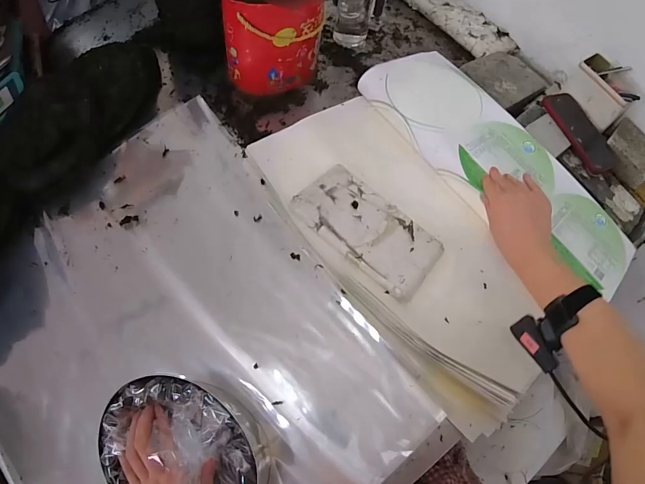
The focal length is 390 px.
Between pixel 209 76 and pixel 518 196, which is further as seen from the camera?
pixel 209 76

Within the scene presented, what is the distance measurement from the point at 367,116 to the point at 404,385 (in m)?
0.40

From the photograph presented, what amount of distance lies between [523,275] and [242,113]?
48.6 centimetres

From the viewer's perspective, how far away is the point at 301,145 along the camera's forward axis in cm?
55.8

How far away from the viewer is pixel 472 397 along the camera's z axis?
1.326 feet

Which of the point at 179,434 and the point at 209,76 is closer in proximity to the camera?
the point at 179,434

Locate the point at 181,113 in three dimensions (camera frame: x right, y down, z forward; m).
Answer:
(-0.246, -0.207, 0.602)

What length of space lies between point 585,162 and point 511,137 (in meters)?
0.14

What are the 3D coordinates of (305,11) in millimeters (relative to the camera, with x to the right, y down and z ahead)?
(-41, -329, 494)

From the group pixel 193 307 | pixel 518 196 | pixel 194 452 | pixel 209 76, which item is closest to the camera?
pixel 194 452

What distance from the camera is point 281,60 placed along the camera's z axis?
0.56 m

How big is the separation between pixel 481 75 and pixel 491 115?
0.12 m

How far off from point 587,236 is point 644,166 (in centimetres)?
23.1

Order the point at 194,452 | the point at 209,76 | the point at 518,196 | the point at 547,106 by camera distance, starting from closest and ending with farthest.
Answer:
the point at 194,452 < the point at 518,196 < the point at 547,106 < the point at 209,76

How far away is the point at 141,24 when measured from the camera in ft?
2.34

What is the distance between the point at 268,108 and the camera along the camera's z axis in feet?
2.01

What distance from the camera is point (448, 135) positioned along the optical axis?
518mm

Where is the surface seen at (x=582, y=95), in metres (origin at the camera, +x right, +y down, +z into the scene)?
(0.455, -0.268, 0.550)

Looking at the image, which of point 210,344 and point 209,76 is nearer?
point 210,344

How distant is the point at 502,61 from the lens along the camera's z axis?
2.077 feet

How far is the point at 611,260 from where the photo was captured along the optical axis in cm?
43.9

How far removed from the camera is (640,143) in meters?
0.52

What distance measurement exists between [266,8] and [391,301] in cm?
42.6
